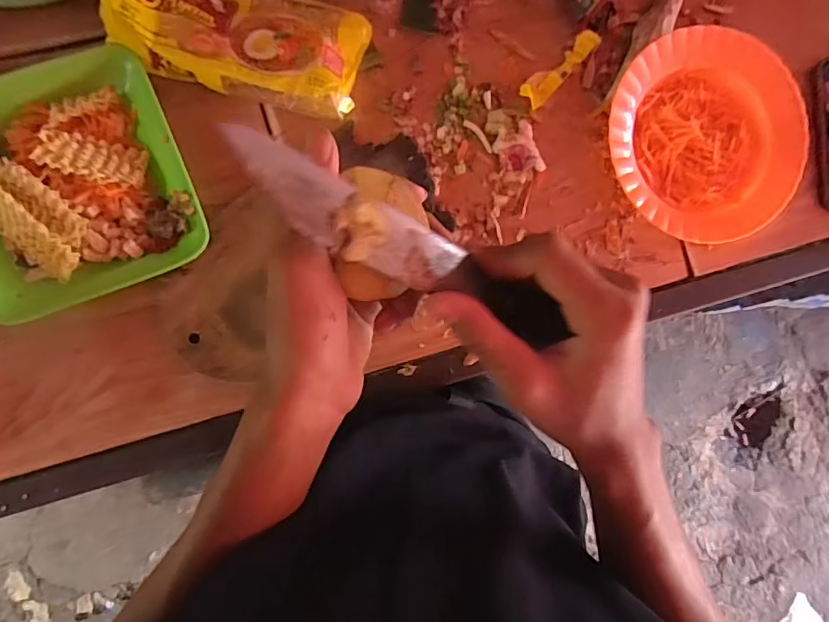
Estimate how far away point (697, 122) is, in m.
0.543
